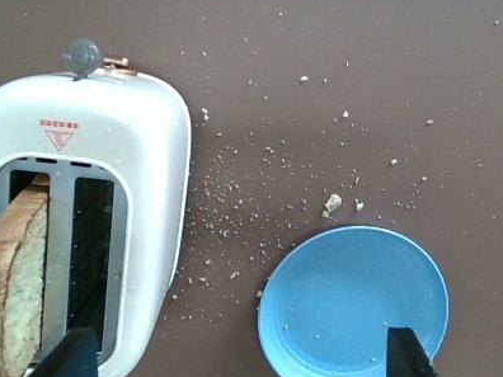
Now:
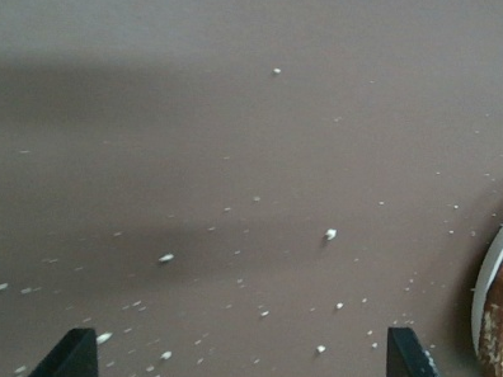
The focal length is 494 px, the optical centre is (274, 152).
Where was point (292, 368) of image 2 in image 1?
[493, 206]
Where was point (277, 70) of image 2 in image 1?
[496, 21]
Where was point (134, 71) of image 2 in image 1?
[421, 20]
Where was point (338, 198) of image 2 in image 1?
out of view
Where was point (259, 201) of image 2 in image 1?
[481, 96]
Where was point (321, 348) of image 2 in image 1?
out of view
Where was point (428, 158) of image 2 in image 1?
out of view
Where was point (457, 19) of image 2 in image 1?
out of view
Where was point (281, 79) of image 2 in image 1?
[498, 26]
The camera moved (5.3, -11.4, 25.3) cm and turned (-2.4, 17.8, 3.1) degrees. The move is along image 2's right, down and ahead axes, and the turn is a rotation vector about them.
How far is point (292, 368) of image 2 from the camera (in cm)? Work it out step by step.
In image 1: (493, 206)
Lens distortion: small
Corrected for the turn = (493, 206) rotated by (2.4, -17.8, -3.1) degrees = (328, 175)
Shift in y = 175 − 368 = -193 px
Pixels from centre = 175 − 152 = 23 px
Depth = (focal length × move down − pixels from centre × move ahead) ÷ shift = (494 × (-11.4) − 23 × 25.3) ÷ (-193) = (-5631.6 − 581.9) ÷ (-193) = -6213.5 ÷ (-193) = 32.2 cm
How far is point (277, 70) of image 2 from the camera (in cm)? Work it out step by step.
In image 1: (496, 21)
Lens distortion: small
Corrected for the turn = (496, 21) rotated by (2.4, -17.8, -3.1) degrees = (324, 3)
Shift in y = 3 − 70 = -67 px
Pixels from centre = 3 − 152 = -149 px
Depth = (focal length × move down − pixels from centre × move ahead) ÷ shift = (494 × (-11.4) − (-149) × 25.3) ÷ (-67) = (-5631.6 − (-3769.7)) ÷ (-67) = -1861.9 ÷ (-67) = 27.8 cm
